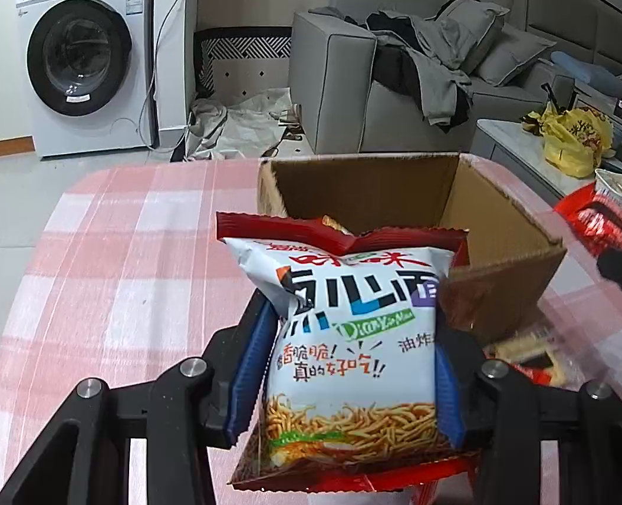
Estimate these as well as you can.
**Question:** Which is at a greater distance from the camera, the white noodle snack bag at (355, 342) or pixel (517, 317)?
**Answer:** pixel (517, 317)

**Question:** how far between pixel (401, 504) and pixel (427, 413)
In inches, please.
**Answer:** 7

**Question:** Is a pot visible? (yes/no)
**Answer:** no

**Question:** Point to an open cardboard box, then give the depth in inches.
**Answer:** (502, 242), 12 inches

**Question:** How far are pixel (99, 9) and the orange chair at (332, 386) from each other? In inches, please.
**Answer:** no orange chair in this image

